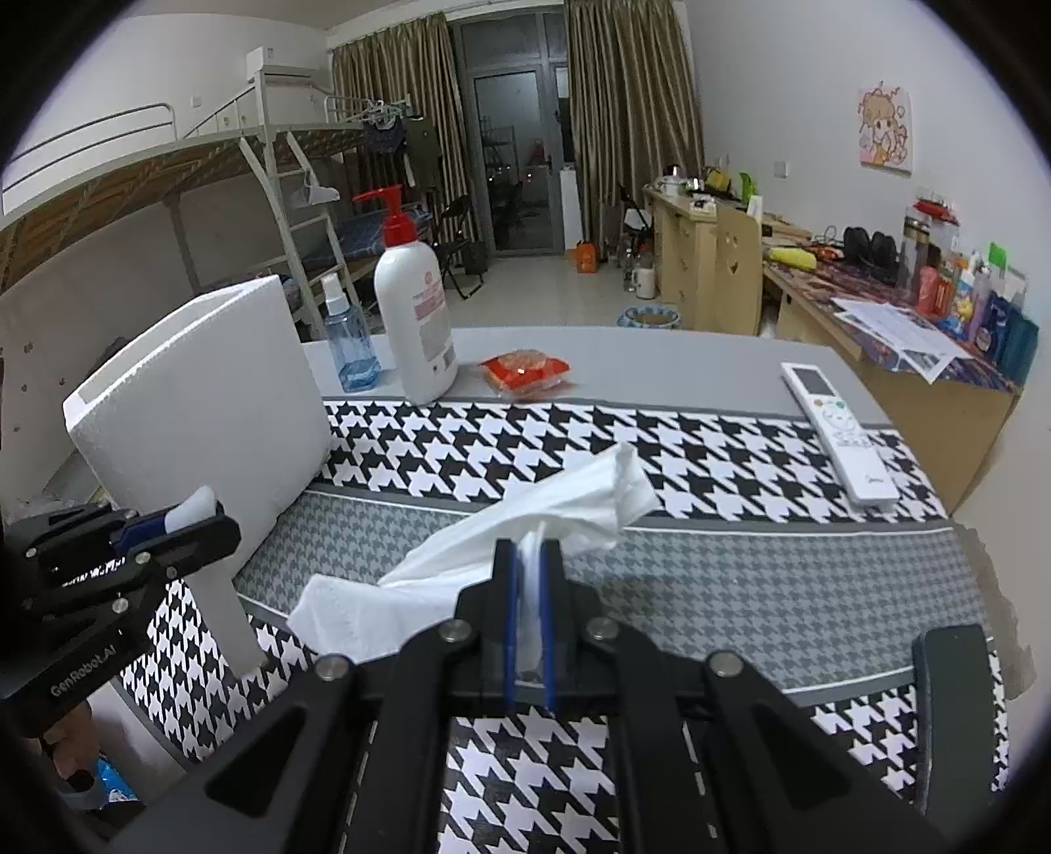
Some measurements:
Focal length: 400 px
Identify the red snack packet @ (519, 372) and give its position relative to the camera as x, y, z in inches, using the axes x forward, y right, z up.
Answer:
(13.7, -0.2, 2.6)
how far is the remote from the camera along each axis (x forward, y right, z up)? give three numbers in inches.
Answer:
(9.1, 9.9, -0.3)
